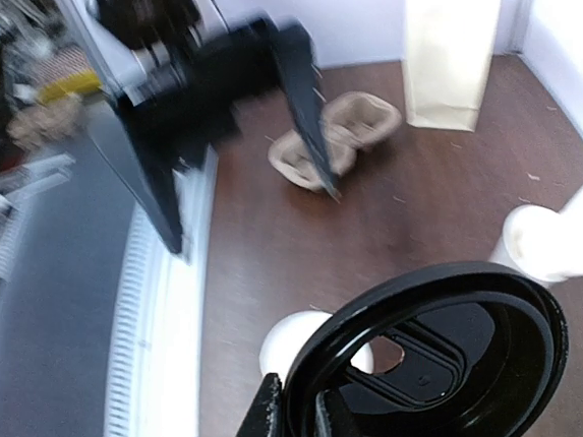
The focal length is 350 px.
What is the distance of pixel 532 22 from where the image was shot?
0.571 m

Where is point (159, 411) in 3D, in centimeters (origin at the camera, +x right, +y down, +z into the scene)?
(-16.7, 24.5, 37.0)

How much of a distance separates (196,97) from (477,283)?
0.162m

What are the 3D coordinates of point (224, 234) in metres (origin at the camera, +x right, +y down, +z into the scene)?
(-0.098, 0.023, 0.501)

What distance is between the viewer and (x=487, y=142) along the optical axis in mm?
510

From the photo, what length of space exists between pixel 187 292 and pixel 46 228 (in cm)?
37.9

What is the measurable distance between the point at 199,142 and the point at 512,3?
0.815 m

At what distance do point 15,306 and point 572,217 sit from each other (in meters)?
0.828

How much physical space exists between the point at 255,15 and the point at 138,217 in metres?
0.465

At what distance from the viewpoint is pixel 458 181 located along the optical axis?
18.96 inches

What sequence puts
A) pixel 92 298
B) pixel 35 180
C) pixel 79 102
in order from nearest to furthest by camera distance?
pixel 92 298
pixel 35 180
pixel 79 102

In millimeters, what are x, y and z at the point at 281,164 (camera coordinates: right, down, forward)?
(-15, -79, 499)

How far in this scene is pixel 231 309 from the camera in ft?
1.428

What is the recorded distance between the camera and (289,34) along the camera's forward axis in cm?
15.8

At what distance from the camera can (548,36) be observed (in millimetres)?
533

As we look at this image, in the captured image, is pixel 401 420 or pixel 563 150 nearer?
pixel 401 420

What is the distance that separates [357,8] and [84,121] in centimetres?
71.2

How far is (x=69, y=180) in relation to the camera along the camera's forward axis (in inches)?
25.22

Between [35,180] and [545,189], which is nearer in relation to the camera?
[545,189]

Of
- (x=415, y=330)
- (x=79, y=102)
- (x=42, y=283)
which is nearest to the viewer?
(x=415, y=330)

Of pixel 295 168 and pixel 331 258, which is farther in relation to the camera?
pixel 295 168

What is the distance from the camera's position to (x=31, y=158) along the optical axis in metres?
0.727

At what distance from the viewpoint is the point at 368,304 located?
0.084m
